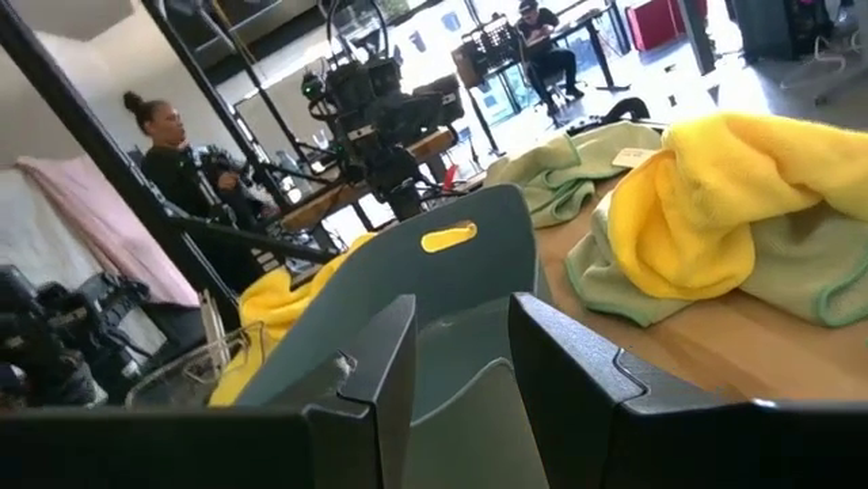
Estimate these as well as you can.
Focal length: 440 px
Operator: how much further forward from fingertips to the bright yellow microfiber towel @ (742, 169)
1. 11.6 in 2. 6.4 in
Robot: 2
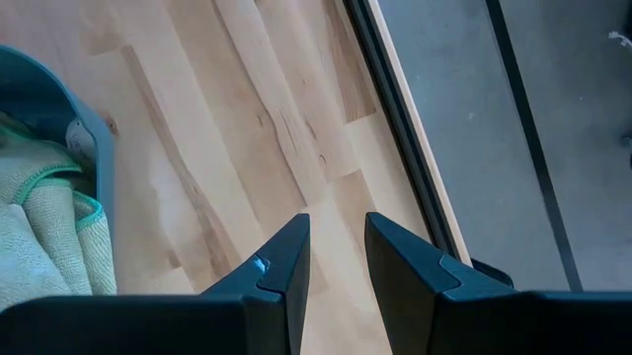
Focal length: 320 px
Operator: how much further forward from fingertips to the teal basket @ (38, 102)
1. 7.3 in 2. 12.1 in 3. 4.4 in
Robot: 1
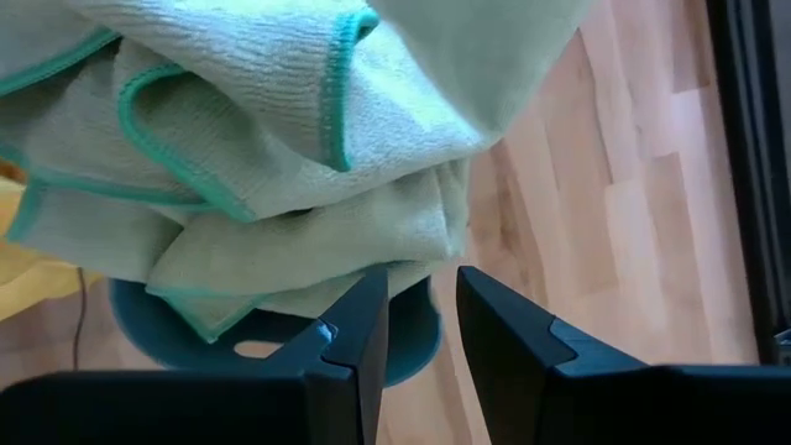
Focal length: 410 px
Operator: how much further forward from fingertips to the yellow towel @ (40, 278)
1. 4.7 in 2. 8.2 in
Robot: 1
